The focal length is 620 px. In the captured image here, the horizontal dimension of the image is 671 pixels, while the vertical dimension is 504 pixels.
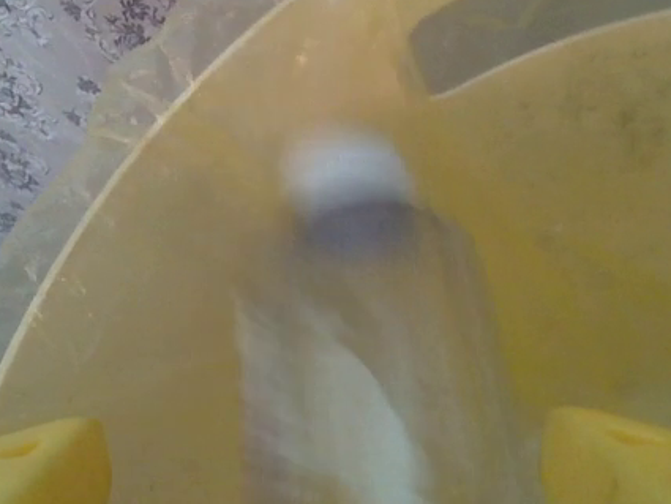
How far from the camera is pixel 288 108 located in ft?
0.514

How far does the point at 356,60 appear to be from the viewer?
0.160m

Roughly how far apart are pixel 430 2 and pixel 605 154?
0.288 ft

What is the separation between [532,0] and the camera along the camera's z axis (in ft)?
0.536

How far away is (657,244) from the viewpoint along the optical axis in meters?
0.236

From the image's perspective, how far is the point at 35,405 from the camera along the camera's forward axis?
0.383ft

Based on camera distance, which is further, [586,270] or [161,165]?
[586,270]

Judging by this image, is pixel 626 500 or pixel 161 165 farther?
pixel 161 165

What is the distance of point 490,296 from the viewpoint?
24.8cm

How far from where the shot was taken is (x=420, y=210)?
7.93 inches

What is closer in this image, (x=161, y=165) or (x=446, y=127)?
(x=161, y=165)

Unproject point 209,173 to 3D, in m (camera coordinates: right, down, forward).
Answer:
(-0.031, -0.019, 0.148)

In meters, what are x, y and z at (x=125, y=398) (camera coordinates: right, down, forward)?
(-0.046, 0.032, 0.135)

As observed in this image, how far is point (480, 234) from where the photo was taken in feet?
0.743

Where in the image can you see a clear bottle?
[362, 349]

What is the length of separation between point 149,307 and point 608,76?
0.147m

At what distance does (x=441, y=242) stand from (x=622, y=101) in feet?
0.237

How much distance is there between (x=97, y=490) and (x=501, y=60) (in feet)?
0.492
